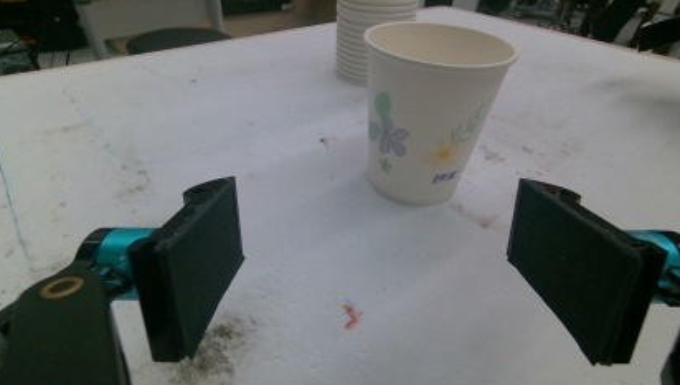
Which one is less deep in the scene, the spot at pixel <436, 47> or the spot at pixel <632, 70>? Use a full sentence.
Weighing the spot at pixel <436, 47> against the spot at pixel <632, 70> for camera distance, the nearer is the spot at pixel <436, 47>.
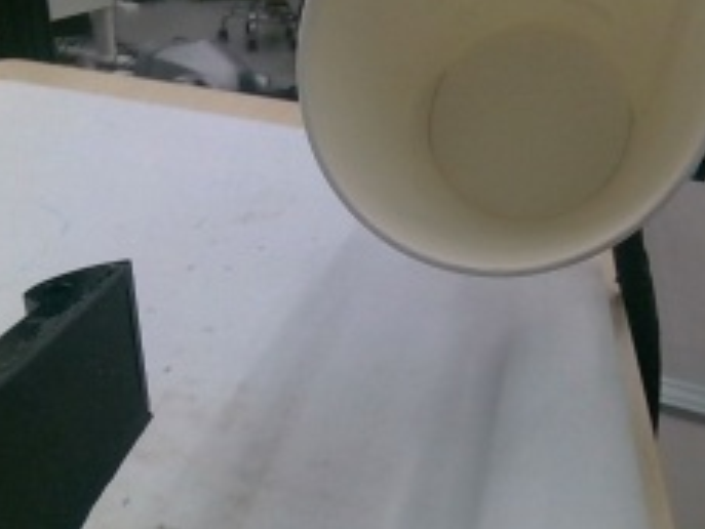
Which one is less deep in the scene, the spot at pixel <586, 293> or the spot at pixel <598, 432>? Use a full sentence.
Weighing the spot at pixel <586, 293> against the spot at pixel <598, 432> for camera distance, the nearer is the spot at pixel <598, 432>.
